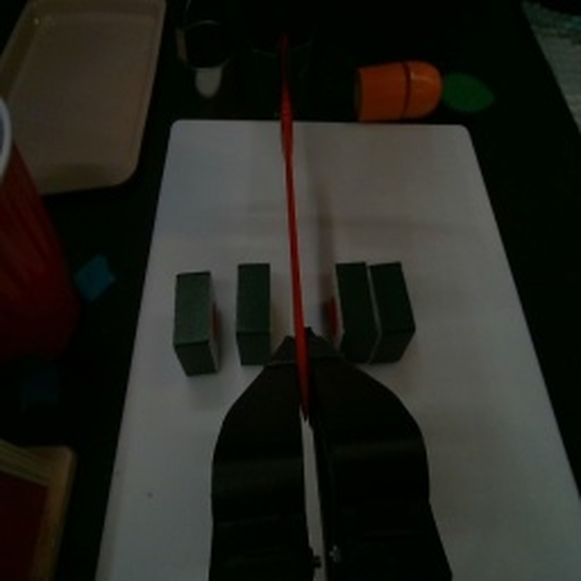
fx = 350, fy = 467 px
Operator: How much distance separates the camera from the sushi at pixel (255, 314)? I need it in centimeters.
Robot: Looks like 20.1 centimeters.
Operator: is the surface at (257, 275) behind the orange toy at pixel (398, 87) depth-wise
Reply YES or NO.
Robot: NO.
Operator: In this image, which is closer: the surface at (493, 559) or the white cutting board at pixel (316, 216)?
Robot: I'd say the surface at (493, 559).
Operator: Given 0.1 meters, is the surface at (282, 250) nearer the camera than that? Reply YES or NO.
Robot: NO.
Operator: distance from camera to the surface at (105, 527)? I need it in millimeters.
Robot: About 190 millimeters from the camera.
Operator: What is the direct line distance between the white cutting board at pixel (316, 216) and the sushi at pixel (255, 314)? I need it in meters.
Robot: It comes to 0.105 meters.
